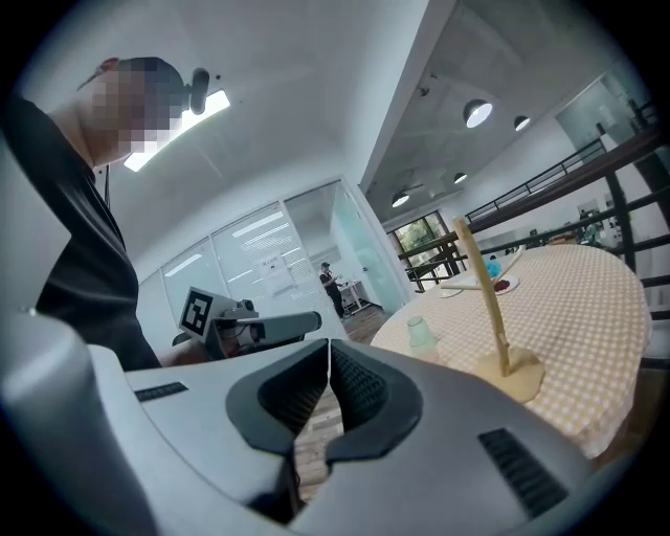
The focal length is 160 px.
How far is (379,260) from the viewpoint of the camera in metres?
2.183

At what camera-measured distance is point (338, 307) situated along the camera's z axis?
4.177 meters

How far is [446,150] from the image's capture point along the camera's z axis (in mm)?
3976

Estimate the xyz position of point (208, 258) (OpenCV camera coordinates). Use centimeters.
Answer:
(-173.9, -8.1, 190.4)

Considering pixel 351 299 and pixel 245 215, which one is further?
pixel 351 299

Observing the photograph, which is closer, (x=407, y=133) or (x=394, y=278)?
(x=394, y=278)

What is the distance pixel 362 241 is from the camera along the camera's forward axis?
2.451m

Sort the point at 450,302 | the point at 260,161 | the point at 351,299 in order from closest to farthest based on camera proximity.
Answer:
the point at 450,302 < the point at 260,161 < the point at 351,299

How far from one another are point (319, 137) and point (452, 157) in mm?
5421

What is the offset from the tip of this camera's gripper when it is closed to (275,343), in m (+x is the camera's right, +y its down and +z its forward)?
(-0.065, 0.050, 0.078)

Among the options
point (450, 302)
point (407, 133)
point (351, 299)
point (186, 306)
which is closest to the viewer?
point (186, 306)

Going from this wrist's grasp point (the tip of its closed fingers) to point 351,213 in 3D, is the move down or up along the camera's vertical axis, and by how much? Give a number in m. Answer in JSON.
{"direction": "up", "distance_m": 0.838}

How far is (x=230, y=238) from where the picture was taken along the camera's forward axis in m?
1.962

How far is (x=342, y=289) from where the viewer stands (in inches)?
167.44

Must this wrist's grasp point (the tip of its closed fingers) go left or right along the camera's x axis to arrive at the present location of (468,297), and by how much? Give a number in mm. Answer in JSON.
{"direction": "right", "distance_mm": 598}

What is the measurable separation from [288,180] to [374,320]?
9.795 ft

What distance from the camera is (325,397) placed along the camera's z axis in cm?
140.1

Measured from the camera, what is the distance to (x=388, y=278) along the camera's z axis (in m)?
2.141

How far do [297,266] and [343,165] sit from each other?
168.0 centimetres

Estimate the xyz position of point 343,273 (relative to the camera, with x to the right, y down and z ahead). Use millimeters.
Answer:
(367, 305, 4788)

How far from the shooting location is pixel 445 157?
431.0 cm

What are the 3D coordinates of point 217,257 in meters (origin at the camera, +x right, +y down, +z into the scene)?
(-1.589, -0.094, 1.910)

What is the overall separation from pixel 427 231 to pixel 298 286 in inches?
242.15

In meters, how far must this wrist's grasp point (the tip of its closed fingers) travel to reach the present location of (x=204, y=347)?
0.169

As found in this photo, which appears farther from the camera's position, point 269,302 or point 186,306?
point 269,302

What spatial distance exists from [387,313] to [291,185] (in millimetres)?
2716

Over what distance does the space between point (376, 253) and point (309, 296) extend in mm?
1099
